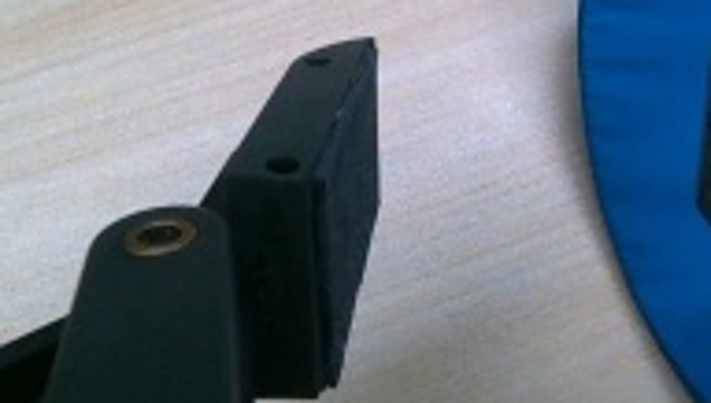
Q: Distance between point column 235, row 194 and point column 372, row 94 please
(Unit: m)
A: 0.034 m
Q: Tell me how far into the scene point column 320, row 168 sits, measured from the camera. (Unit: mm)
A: 80 mm
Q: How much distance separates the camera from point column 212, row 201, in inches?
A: 3.2 in
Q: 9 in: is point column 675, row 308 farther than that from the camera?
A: no
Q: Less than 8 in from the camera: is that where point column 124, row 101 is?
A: yes
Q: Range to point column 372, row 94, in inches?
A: 4.2 in
